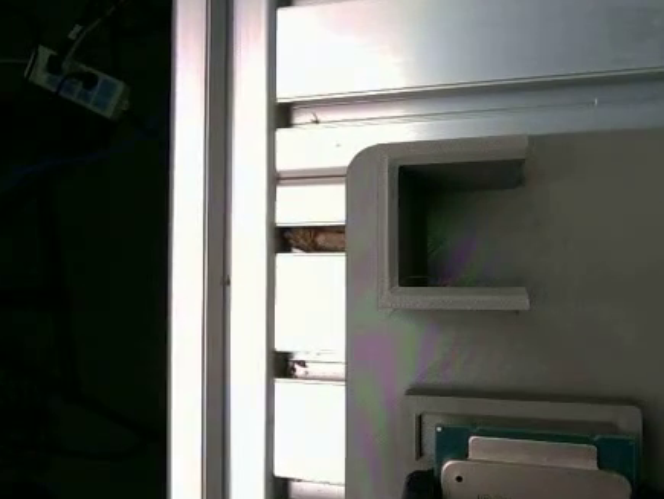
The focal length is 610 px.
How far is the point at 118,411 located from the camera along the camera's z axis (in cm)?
117.4

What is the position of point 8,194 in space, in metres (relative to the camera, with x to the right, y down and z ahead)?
(-0.767, -0.131, 1.374)

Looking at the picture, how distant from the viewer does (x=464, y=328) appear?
0.163 m

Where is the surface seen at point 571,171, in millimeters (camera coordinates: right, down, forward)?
(59, -19, 156)

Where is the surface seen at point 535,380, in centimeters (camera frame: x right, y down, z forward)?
(5.1, 3.3, 15.6)

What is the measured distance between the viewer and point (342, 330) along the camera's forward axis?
18.2cm

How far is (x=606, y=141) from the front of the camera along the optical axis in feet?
0.502

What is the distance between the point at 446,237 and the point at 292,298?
52 mm

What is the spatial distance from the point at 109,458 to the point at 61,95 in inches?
31.33

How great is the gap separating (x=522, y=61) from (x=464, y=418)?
96 mm

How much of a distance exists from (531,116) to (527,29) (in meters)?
0.023

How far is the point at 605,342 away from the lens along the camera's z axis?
150 mm

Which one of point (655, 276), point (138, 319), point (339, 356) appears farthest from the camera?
point (138, 319)

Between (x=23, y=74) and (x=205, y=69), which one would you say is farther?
(x=23, y=74)

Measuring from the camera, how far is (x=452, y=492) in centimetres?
15.9

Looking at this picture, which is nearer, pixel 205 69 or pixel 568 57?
pixel 568 57

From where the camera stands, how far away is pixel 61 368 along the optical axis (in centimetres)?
124.9

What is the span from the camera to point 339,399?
180 mm

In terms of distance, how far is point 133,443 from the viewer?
1150 mm

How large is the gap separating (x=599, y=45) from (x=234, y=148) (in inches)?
4.19

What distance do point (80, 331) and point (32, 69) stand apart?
2.028 ft

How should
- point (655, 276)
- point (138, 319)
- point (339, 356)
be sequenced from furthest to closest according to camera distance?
point (138, 319) → point (339, 356) → point (655, 276)

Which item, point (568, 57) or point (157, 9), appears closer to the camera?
point (568, 57)
